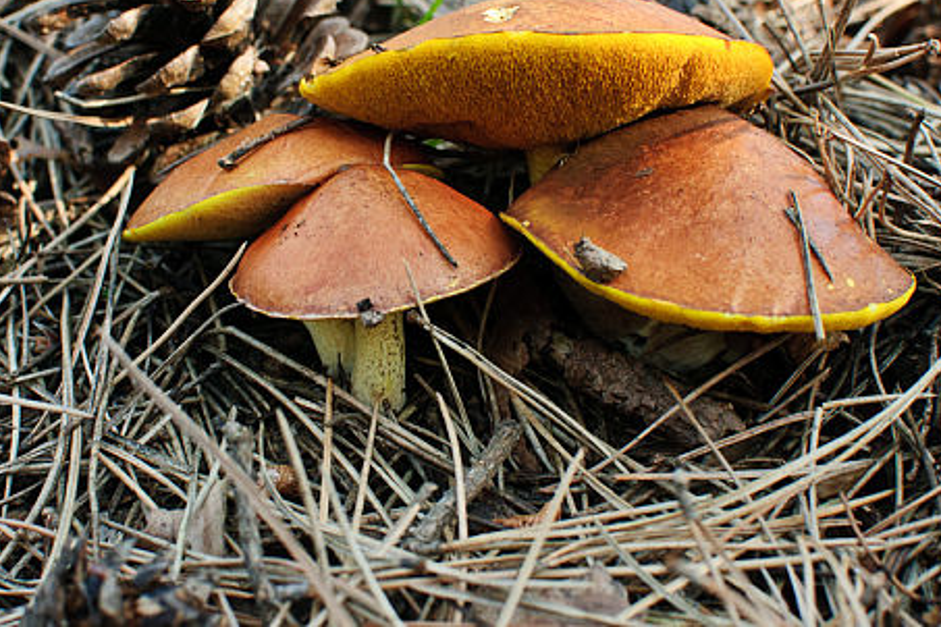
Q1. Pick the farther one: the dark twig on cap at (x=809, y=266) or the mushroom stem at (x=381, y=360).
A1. the mushroom stem

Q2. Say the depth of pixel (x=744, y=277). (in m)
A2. 0.145 meters

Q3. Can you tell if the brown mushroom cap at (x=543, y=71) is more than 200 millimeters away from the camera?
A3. no

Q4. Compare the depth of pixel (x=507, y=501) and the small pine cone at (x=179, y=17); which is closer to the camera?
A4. pixel (x=507, y=501)

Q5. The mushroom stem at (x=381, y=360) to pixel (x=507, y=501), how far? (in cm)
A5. 3.3 centimeters

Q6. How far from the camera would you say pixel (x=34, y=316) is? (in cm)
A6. 19.2 centimeters

